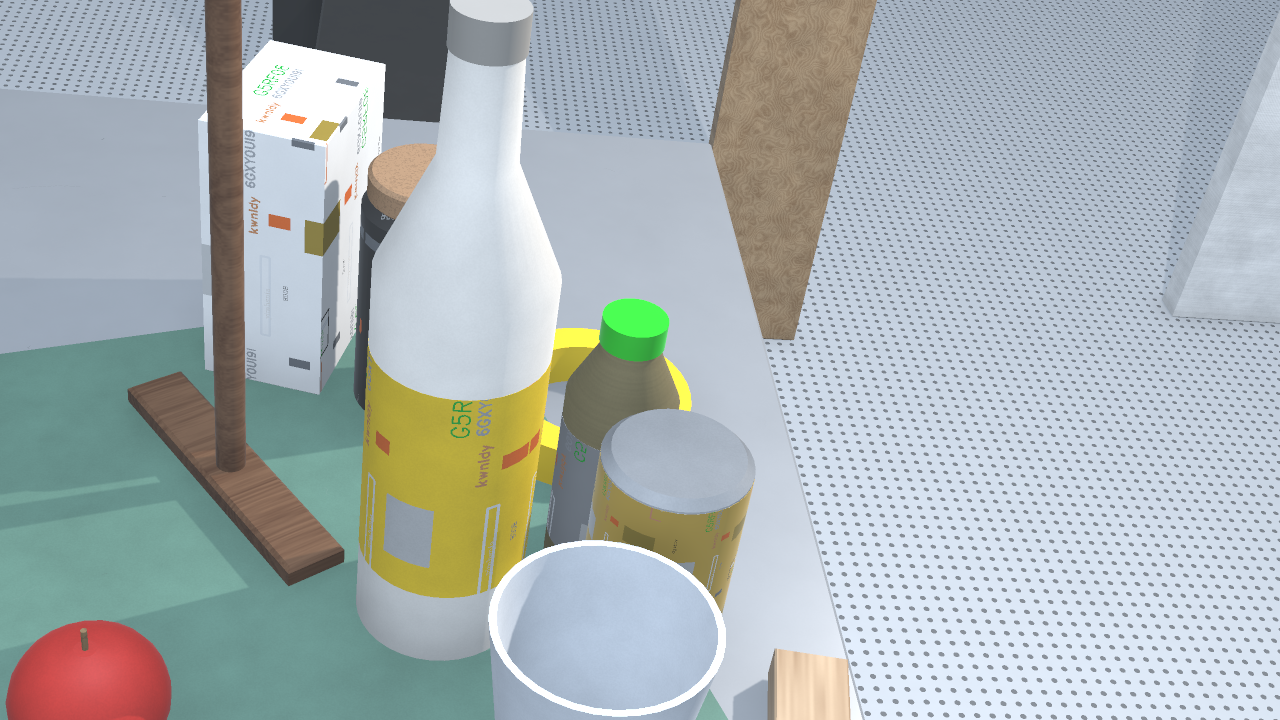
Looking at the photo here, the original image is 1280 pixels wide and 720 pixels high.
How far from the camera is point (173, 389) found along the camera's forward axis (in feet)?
2.681

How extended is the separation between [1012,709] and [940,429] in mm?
540

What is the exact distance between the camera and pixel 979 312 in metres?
2.621

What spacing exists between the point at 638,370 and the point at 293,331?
0.223 meters

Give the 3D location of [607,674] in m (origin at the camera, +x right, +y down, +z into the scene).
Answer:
(-0.014, 0.132, 0.661)

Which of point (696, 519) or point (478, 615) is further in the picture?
point (478, 615)

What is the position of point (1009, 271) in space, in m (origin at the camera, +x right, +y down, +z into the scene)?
(0.643, -0.154, 2.741)

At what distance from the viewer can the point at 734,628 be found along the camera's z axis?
755mm

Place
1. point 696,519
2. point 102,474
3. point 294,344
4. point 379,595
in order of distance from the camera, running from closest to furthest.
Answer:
point 696,519
point 379,595
point 102,474
point 294,344

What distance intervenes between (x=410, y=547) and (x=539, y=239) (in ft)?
0.496

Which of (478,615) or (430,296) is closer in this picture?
(430,296)

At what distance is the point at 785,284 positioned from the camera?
240.7cm

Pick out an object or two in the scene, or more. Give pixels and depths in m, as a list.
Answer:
- bottle (457,359): 0.610 m

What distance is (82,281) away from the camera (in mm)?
904

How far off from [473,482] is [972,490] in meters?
1.686

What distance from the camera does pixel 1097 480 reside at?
7.544 feet

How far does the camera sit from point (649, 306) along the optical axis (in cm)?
70.7

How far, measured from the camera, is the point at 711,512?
639 mm
